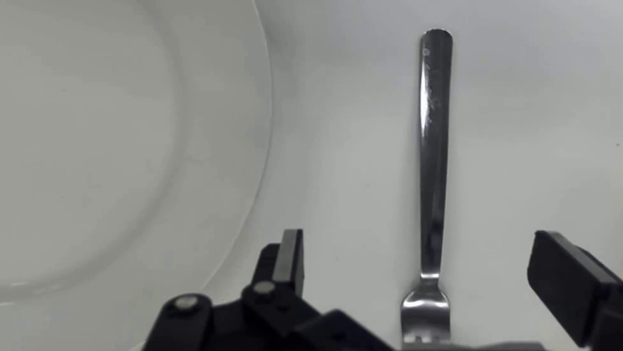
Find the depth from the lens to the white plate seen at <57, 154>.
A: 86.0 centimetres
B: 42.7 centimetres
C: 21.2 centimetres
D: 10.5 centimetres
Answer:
C
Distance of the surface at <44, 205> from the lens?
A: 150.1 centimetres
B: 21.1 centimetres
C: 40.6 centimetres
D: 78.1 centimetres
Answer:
B
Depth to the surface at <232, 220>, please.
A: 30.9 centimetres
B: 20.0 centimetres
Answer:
B
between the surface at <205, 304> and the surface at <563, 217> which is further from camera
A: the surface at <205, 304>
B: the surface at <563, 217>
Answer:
B
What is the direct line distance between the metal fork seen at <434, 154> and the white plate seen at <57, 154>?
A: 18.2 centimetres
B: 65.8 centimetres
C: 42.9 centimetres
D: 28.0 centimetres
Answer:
A
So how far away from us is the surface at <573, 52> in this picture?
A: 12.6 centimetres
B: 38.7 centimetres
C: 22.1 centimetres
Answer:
C
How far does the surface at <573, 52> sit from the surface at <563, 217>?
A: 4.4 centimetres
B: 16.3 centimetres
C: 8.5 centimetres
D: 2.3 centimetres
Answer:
C
